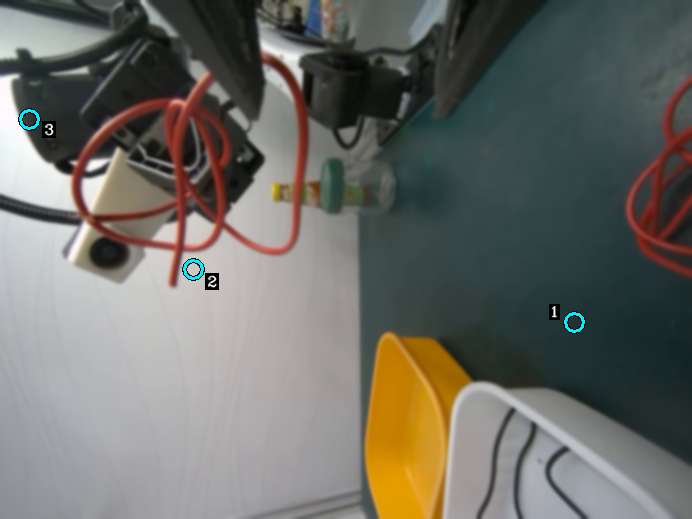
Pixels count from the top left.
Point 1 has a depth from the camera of 20.6 cm.
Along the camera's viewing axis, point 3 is 22.7 cm out.
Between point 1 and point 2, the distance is 65.9 cm.
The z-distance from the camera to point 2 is 64.6 cm.
